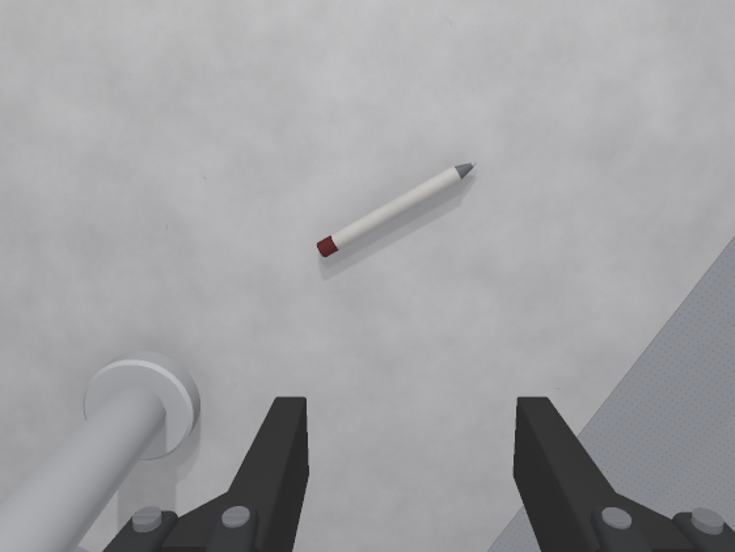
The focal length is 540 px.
What's the left-right, up-down, front-back correction to get the jaws on the marker (mm)? Roughly is fine. Digits only. Positive means right and down and forward.

[+0, -19, +269]

What depth would a depth sensor at the camera report for the spot at pixel (x=502, y=237) (mm)? Roughly is fine. Digits only.

414

Can you tell me how I should move the hand, sideways, vertically and forward or back, to get to the spot at pixel (x=324, y=220) (mm)? Roughly is fine. Digits only. Positive means right and down and forward.

[-53, -8, +283]

Is 500 mm more than the distance from the fingertips to the spot at pixel (x=353, y=245)?

Yes.

For alignment with the spot at pixel (x=502, y=237), would you move the gripper left or right?

right

